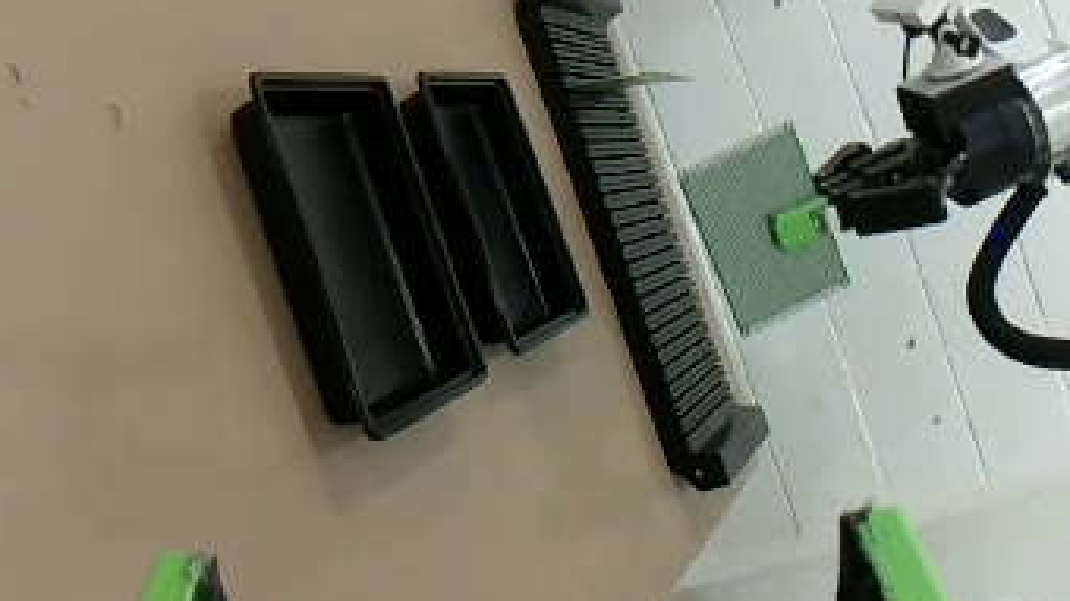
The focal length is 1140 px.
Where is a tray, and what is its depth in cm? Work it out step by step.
Position in the image: (363, 265)
Endpoints: (297, 78), (417, 419)
Size in pixels = sqrt((417 - 297)**2 + (419 - 78)**2) = 361 px
True size ~ 18.9 cm
Depth = focal length * true size / size in pixels = 1140 * 18.9 / 361 = 59.7 cm
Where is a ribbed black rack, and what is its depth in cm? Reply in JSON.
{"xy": [564, 7], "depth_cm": 101.9}
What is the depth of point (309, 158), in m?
0.612
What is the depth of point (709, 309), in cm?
116.4
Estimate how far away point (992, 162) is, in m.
0.672
